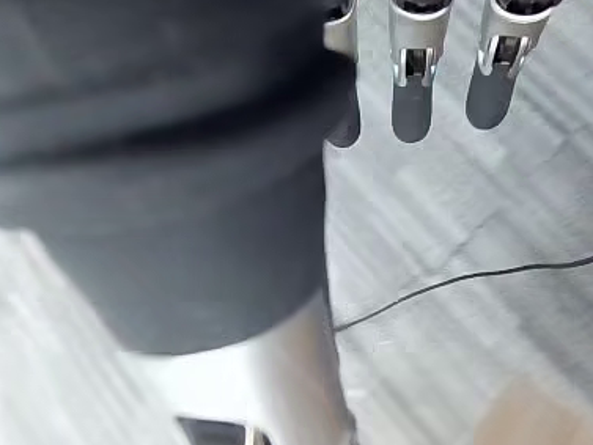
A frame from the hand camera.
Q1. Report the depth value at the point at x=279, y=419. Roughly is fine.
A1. 7cm from the camera.

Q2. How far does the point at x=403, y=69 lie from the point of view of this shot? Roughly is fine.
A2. It's about 16cm away.

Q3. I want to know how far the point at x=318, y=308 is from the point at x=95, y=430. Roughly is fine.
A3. Estimated: 156cm.

